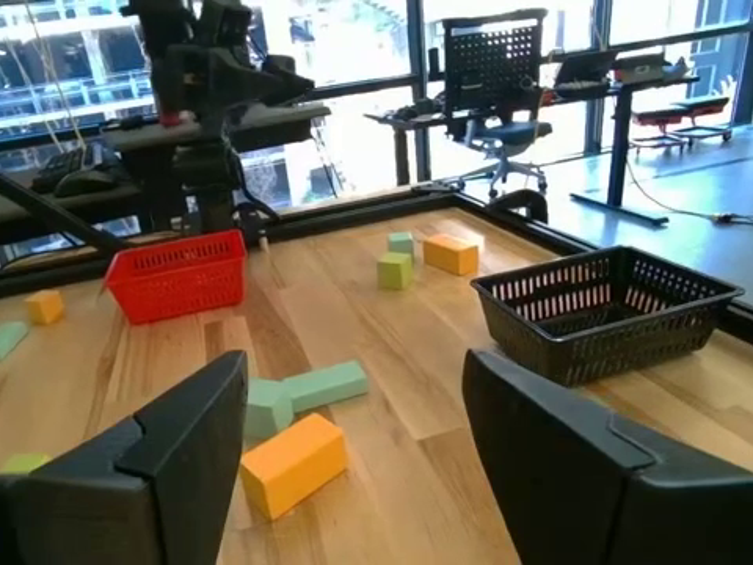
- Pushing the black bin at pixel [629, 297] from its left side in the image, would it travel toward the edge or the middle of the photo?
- The edge.
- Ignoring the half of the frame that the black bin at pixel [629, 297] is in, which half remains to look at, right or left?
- Left.
